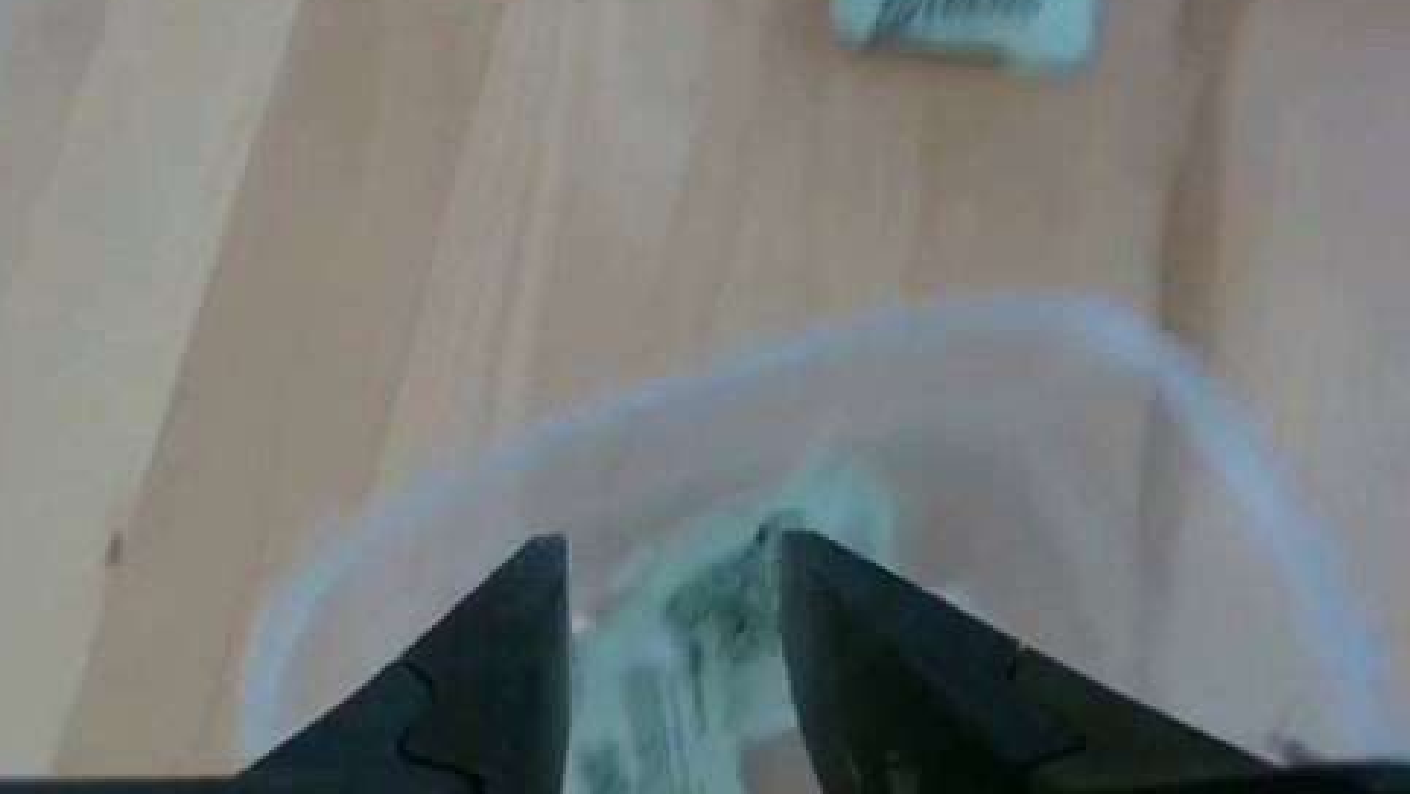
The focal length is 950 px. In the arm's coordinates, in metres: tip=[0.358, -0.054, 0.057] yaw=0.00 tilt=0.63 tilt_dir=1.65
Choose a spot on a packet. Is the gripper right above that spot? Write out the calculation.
Packet: pixel (719, 629)
Going straight down, the gripper lands at: (659, 599)
Error right in the picture ~ 0.010 m
Error up in the picture ~ -0.005 m
Picture right, in the arm's axes = (cos(yaw), sin(yaw)) = (cos(0.00), sin(0.00)) = (1.000, 0.000)
Picture up, in the arm's axes = (-sin(yaw), cos(yaw)) = (0.000, 1.000)
Move = error right * picture right + error up * picture up = 0.010 * (1.000, 0.000) + (-0.005) * (0.000, 1.000) = (0.010, -0.005) m
Goal = tip + move = (0.358, -0.054) + (0.010, -0.005) = (0.368, -0.059) m
Distance to move = sqrt(0.010**2 + (-0.005)**2) = 0.011 m
Lined up (within 0.02 m)? 0.011 < 0.02, so yes
